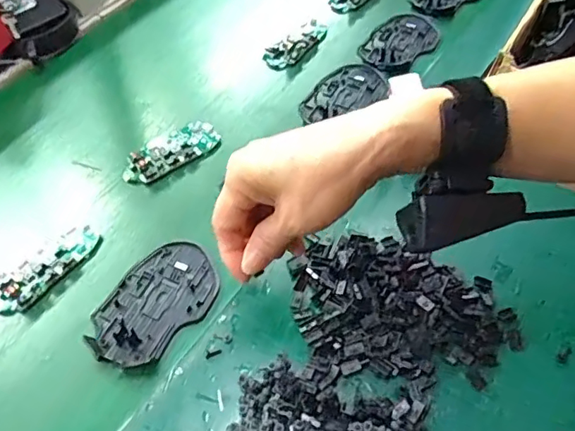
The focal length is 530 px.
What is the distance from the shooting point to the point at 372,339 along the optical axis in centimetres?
37.1

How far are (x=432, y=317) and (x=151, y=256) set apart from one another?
0.738ft

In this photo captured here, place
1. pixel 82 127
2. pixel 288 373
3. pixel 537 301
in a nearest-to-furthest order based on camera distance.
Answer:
1. pixel 288 373
2. pixel 537 301
3. pixel 82 127

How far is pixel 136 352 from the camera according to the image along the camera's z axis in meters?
0.378

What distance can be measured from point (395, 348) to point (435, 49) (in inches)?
15.41

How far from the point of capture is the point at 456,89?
0.293m

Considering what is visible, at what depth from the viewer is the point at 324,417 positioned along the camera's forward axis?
33.7 centimetres

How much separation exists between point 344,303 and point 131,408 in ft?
0.536

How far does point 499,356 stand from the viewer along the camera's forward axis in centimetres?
36.7

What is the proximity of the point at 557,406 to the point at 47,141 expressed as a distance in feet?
1.661

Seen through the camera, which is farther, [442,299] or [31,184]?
[31,184]

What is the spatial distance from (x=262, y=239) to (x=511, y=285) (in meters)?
0.204

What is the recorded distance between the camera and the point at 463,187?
309 mm

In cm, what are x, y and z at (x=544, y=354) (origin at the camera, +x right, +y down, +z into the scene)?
(17.9, 9.7, 37.0)

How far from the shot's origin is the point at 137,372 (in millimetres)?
366

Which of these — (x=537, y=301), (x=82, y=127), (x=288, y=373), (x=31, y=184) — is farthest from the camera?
(x=82, y=127)

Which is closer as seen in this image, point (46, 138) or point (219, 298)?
point (219, 298)

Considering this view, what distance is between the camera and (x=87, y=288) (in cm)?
42.3

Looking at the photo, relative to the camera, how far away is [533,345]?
0.374 m

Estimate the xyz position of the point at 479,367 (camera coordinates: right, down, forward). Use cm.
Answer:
(13.0, 10.4, 36.1)

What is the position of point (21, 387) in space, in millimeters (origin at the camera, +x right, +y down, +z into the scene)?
(-190, 123, 375)

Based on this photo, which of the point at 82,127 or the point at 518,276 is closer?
the point at 518,276

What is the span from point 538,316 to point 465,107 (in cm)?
18.9
